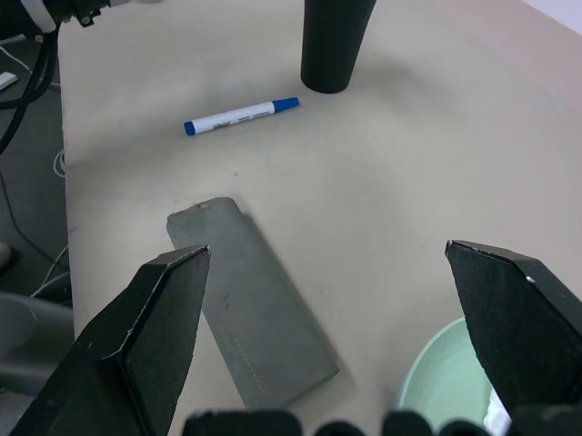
which nearer point (517, 396) or point (363, 331) ... point (517, 396)
point (462, 273) or point (332, 411) farther away ... point (332, 411)
point (281, 213) depth from viewpoint (inches) ... 11.8
lens-to-point (371, 388) distance (inches) ... 8.9
range to point (332, 189) (inches) ... 12.5
